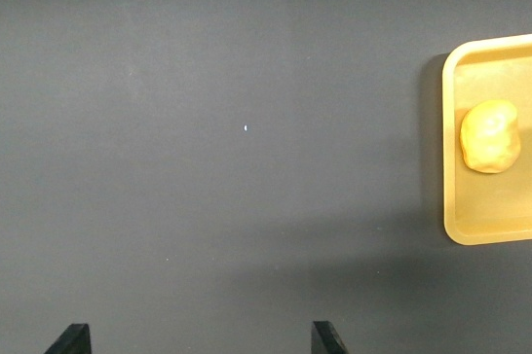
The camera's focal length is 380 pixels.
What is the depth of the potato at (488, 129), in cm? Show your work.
Actual size ≈ 9.2 cm
Edges: (486, 101), (493, 173)
Size in the image = sqrt((493 - 486)^2 + (173 - 101)^2) = 72 px
Distance = focal length * actual size / size in the image = 380 * 9.2 / 72 = 48.6 cm
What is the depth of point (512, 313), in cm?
55.0
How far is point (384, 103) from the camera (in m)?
0.504
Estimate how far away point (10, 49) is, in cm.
50.3
